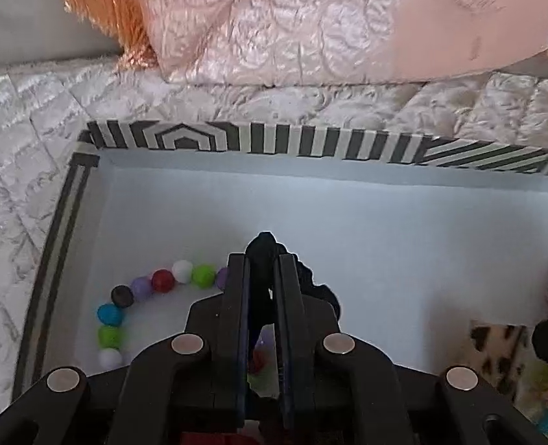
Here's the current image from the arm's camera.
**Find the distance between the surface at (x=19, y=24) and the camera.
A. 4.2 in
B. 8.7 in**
B

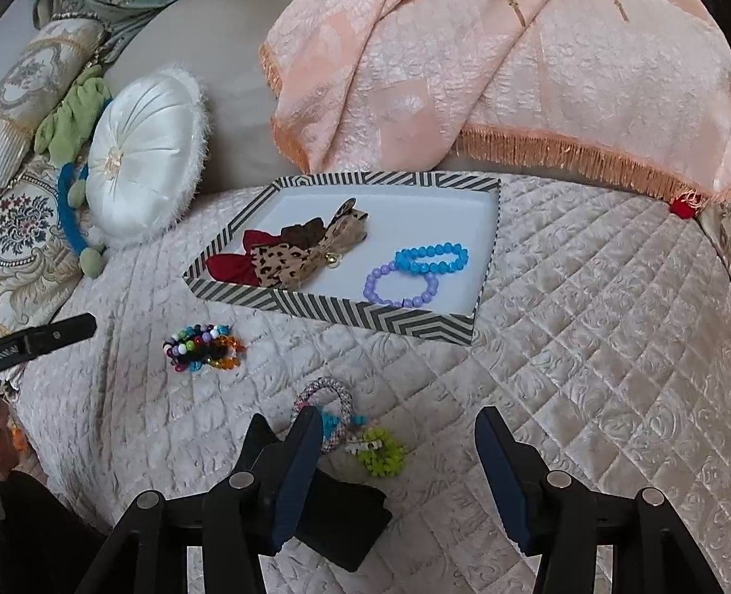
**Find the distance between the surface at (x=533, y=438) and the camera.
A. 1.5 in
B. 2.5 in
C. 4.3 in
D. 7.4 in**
D

